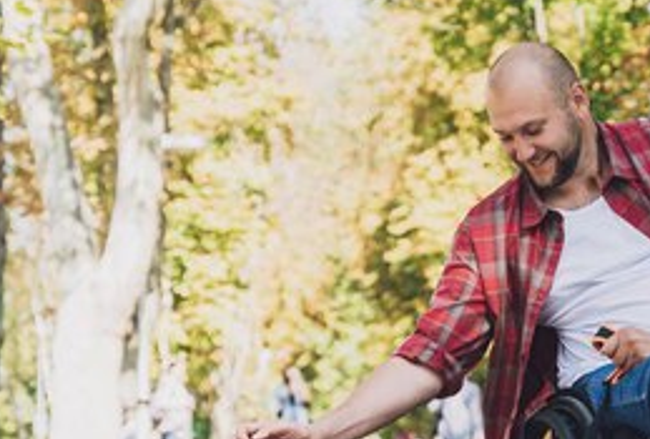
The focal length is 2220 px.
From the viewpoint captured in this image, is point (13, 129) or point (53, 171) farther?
point (13, 129)

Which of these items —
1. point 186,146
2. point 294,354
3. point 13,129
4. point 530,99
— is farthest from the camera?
point 294,354

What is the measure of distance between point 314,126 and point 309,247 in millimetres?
3511

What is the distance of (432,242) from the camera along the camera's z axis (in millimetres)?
44742

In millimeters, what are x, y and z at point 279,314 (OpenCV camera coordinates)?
(-1130, 2384, 55423)

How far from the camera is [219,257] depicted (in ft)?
153

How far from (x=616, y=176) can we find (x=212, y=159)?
1500 inches

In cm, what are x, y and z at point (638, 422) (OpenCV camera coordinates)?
(90, 58, 631)

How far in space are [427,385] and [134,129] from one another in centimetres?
2018

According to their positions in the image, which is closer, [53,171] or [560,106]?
[560,106]

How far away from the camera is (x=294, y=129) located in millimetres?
44671

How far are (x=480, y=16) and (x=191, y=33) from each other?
1268 centimetres

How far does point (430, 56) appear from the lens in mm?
47046

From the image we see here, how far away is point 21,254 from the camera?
53.5 m

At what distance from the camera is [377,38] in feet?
163

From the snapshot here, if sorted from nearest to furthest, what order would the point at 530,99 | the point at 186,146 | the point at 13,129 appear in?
the point at 530,99 < the point at 186,146 < the point at 13,129

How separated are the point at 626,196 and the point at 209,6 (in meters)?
29.4

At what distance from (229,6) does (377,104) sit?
13.7 meters

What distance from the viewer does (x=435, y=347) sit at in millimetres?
7016

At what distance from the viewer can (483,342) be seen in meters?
7.07

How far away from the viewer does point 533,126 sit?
6.69m

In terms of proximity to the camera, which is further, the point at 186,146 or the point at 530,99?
the point at 186,146

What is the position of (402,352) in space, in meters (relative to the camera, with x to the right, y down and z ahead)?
(0.25, 0.42, 7.01)
